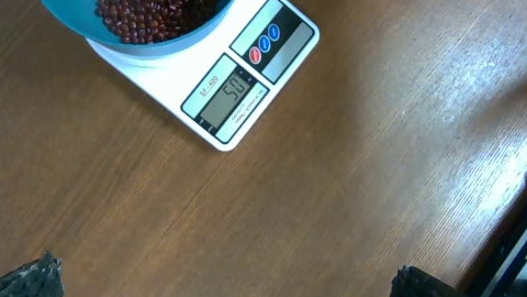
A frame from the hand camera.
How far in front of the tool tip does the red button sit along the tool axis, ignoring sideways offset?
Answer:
272 millimetres
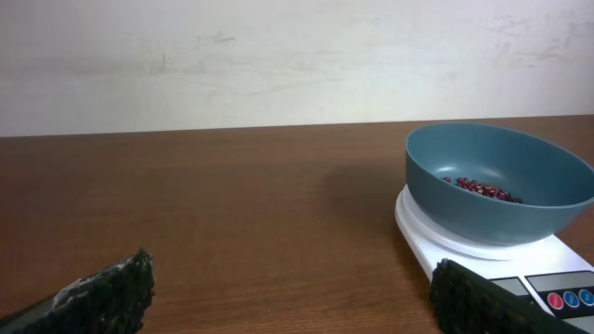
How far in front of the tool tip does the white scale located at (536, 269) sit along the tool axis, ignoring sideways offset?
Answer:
138 millimetres
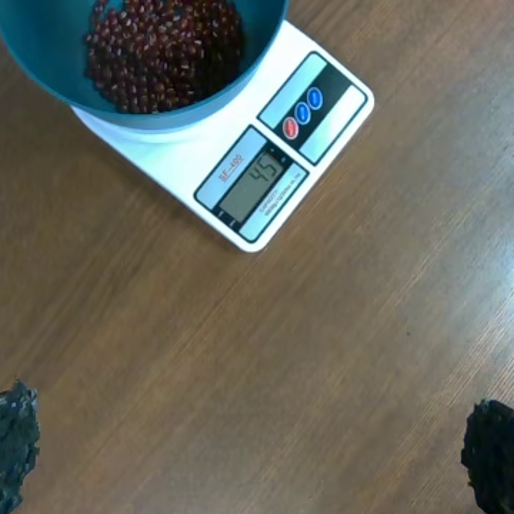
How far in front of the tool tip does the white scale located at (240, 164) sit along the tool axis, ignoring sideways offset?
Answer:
256 millimetres
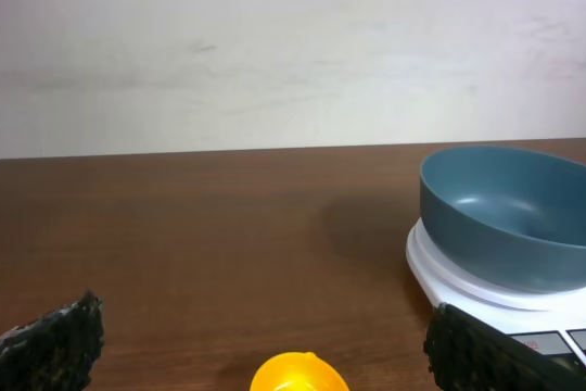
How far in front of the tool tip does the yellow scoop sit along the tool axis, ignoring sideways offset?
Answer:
87 millimetres
